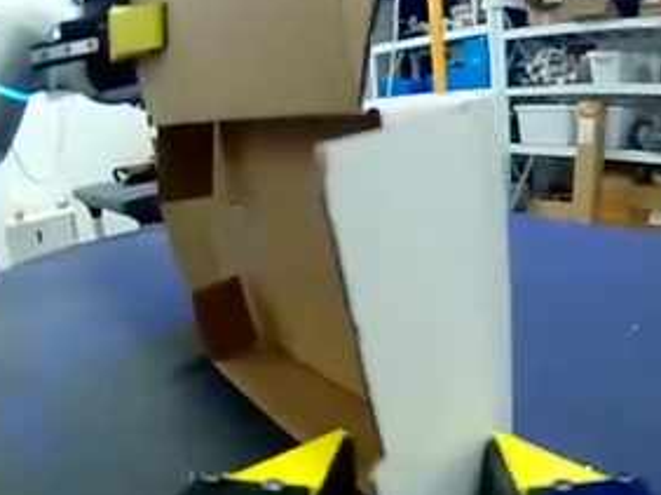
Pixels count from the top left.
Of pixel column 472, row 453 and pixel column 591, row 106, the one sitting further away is pixel column 591, row 106.
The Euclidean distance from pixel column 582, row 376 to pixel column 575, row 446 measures 0.06 metres.
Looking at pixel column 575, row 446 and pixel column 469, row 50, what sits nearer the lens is pixel column 575, row 446.
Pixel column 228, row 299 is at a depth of 0.29 metres.
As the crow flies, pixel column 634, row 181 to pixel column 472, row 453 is 2.70 metres.
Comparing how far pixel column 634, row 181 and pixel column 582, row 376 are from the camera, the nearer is pixel column 582, row 376.
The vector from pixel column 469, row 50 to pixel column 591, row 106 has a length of 0.97 metres.
